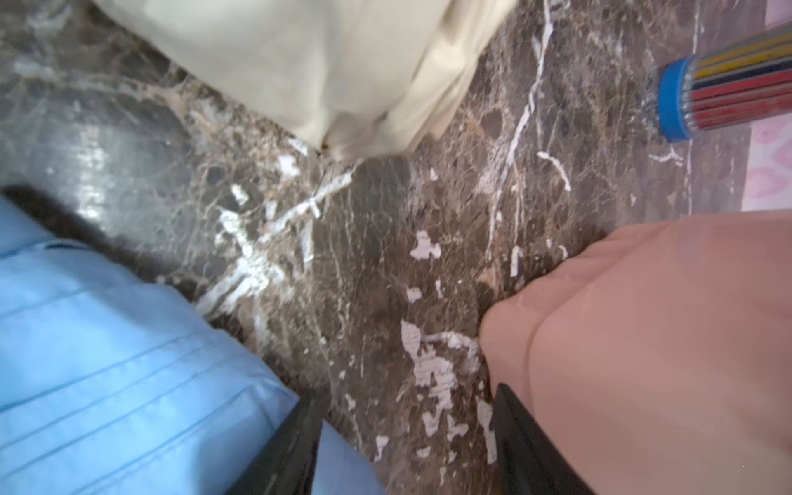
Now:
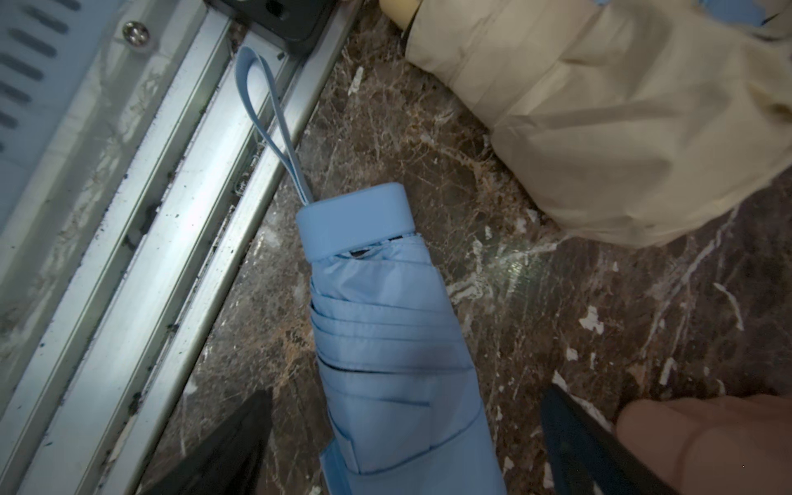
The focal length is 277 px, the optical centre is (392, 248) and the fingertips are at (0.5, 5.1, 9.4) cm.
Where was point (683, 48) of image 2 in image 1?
out of view
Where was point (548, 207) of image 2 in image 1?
[293, 129]
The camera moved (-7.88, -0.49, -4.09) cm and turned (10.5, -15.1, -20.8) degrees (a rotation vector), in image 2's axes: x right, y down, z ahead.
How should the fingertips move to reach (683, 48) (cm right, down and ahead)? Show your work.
In image 1: out of view, so can't triangulate
Estimated depth ≈ 8.5 cm
Right of the camera ≈ 8.9 cm
Down from the camera ≈ -5.7 cm
From the fingertips = (right, down, depth) - fingertips = (8.9, -5.7, 8.5) - (0.5, 5.1, 9.4) = (8.4, -10.8, -0.9) cm
Is that point where the fingertips would close? no
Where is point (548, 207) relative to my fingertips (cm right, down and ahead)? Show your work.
In image 1: (293, 129)
Lens distortion: small
Without the rotation = (293, 129) rotated by (-10.5, 15.1, 20.8) degrees = (407, 176)
Parallax in x = 407 - 548 = -141 px
Pixels from centre = 407 - 392 = 15 px
Depth = (focal length * move right - pixels from centre * move ahead) / parallax = (277 * (-7.88) - 15 * (-4.09)) / (-141) = (-2182.76 - (-61.35)) / (-141) = -2121.41 / (-141) = 15.0 cm
Right of the camera = (x - centre x) * depth / focal length = (548 - 392) * 15.0 / 277 = 8.4 cm
Down from the camera = (y - centre y) * depth / focal length = (207 - 248) * 15.0 / 277 = -2.2 cm
From the fingertips = (right, down, depth) - fingertips = (8.4, -2.2, 15.0) - (0.5, 5.1, 9.4) = (7.9, -7.3, 5.6) cm
Is that point where the fingertips would close? no
